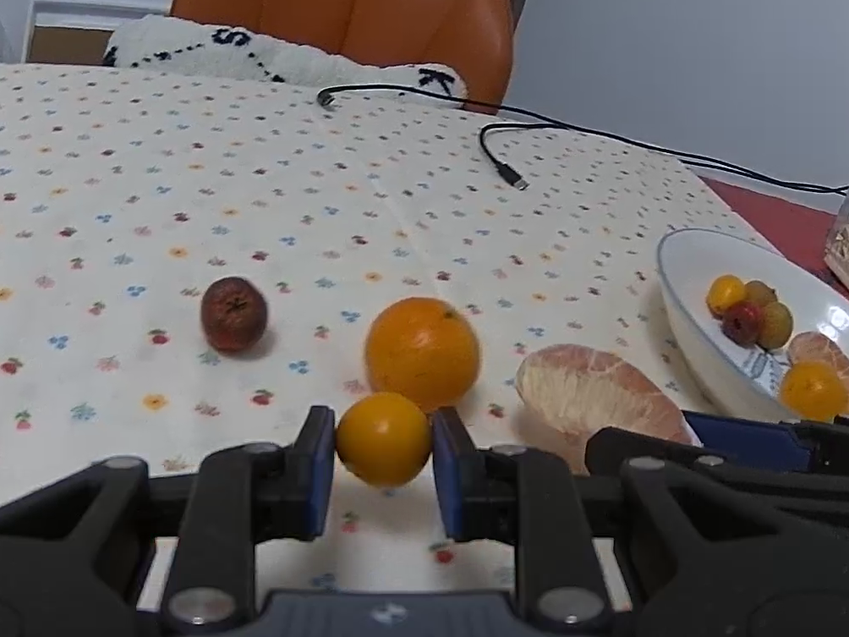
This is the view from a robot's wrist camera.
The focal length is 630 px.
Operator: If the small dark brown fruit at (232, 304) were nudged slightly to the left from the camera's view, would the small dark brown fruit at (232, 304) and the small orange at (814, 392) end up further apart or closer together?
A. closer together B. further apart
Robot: B.
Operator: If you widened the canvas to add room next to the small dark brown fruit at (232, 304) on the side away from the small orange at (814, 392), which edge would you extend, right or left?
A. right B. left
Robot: B.
